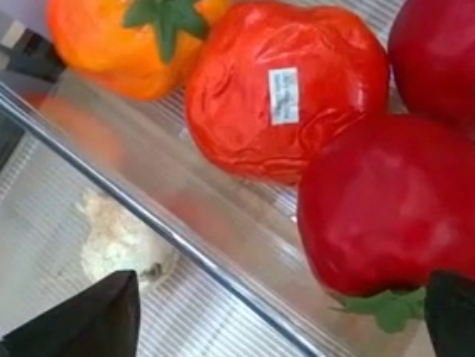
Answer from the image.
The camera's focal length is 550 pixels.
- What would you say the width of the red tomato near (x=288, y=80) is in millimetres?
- 75 mm.
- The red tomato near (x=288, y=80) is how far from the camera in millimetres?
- 197 mm.
